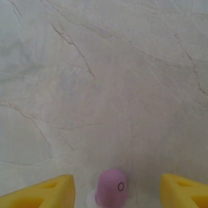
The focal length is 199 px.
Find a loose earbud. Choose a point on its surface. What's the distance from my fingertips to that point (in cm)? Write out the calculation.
Where the fingertips would meet: at (116, 184), depth ~ 9.3 cm
Loose earbud: at (112, 189), depth ~ 9.9 cm
Forward = object depth - fingertip depth = 9.9 - 9.3 = 0.6 cm
Right of the fingertips ~ -0.2 cm
Down from the fingertips ~ 0.5 cm
Distance = sqrt(forward**2 + right**2 + down**2) = sqrt(0.6**2 + (-0.2)**2 + 0.5**2) = 0.8 cm
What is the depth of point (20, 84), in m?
0.143
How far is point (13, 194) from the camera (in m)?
0.071
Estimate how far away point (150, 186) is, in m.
0.106
